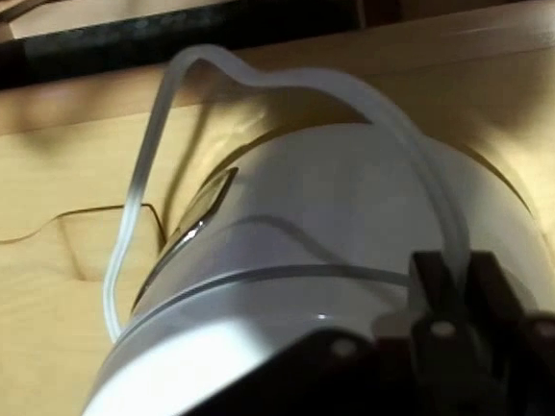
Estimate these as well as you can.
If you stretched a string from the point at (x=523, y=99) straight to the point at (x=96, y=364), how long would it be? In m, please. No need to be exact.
0.41 meters.

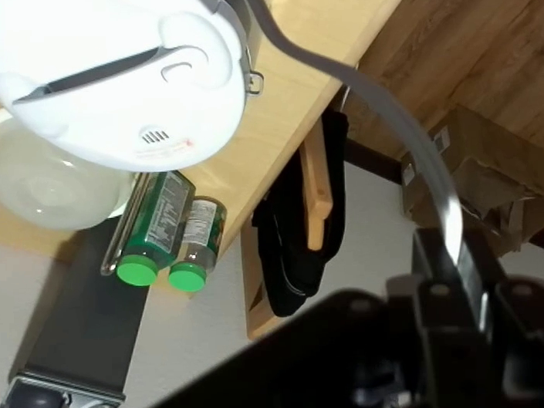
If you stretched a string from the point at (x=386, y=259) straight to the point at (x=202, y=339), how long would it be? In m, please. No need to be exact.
0.70 meters.

